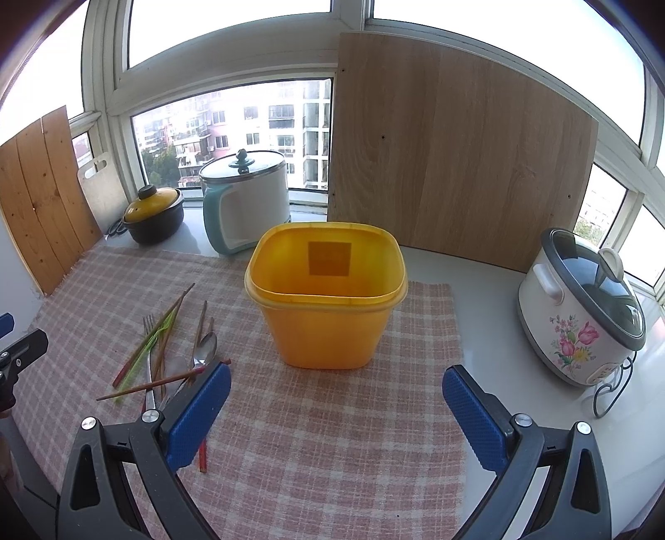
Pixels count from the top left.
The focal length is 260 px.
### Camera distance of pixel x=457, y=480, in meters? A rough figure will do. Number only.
0.21

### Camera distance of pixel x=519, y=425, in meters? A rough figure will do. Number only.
0.06

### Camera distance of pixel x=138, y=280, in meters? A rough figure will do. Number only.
0.43

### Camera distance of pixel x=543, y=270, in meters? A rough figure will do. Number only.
0.27

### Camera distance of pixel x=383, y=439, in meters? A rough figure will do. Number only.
0.25

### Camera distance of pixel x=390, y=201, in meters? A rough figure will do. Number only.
0.44

